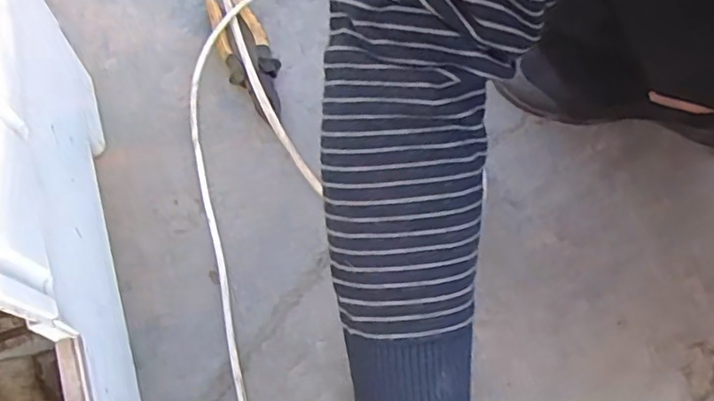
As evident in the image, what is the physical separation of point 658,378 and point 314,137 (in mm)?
398

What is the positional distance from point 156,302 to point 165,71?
0.816 feet

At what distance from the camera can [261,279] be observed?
0.576 metres

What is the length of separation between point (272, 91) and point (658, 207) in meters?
0.412

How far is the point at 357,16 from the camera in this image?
255 mm

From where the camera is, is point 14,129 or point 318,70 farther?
point 318,70

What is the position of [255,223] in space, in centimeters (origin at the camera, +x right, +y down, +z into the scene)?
(-10.0, 2.2, 60.1)

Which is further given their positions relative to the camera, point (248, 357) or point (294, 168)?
point (294, 168)

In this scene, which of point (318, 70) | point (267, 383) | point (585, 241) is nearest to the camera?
point (267, 383)

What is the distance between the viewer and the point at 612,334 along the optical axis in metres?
0.565

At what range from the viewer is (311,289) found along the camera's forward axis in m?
0.569

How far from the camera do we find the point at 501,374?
54.9 cm

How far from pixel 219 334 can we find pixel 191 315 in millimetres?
33

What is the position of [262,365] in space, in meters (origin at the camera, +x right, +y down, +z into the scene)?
(-0.085, 0.149, 0.547)

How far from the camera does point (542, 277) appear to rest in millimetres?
582

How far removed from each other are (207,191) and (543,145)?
348mm

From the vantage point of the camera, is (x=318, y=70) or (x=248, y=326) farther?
(x=318, y=70)

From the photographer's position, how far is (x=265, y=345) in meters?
0.553

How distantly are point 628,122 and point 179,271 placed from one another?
1.572 feet

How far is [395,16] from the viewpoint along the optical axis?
25.5 centimetres

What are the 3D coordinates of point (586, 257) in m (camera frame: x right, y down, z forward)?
(0.224, 0.056, 0.591)

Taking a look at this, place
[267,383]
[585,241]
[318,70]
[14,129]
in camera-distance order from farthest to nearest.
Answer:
[318,70] > [585,241] > [267,383] > [14,129]

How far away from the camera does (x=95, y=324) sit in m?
0.421
